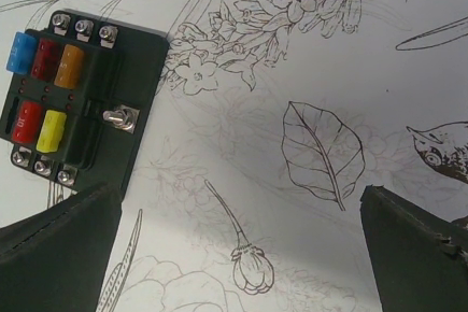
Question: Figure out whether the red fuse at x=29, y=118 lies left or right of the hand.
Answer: left

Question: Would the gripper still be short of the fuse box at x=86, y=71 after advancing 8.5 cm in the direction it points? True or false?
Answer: False.

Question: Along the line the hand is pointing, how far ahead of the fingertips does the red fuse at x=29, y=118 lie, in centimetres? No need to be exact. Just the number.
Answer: 5

